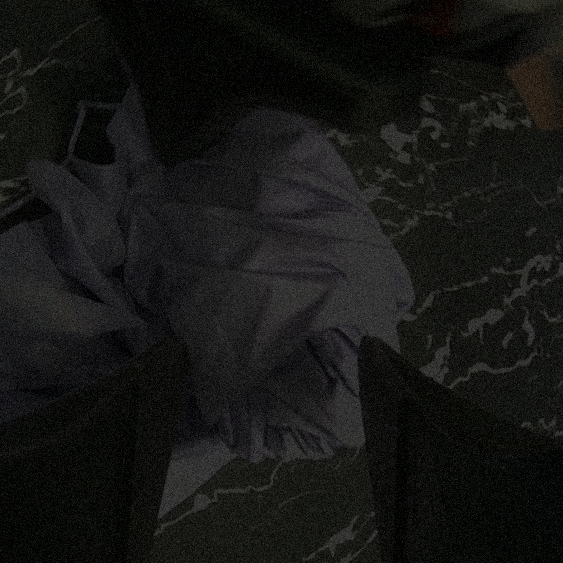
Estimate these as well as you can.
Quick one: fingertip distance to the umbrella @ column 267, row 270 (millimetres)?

22 millimetres.

